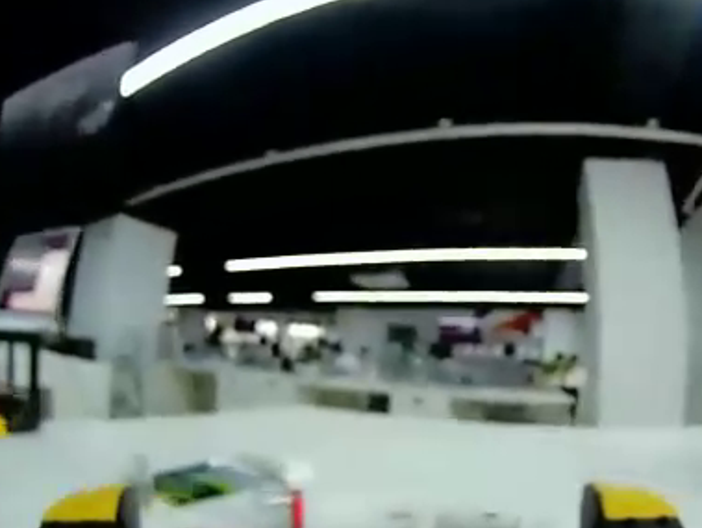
Operator: Looking at this photo, what's the depth of the spot at (171, 369) in metres?
Robot: It's about 3.37 m away.
Operator: Estimate depth: the spot at (280, 75). Give it in metres.
Robot: I'd say 2.67 m.
Operator: How far away does the spot at (254, 445) sit from the point where this was shot in metres?
Robot: 0.65 m, roughly.
Operator: Compute the depth of the spot at (80, 56) in camera coordinates. Give it in metres.
Robot: Estimated at 2.11 m.
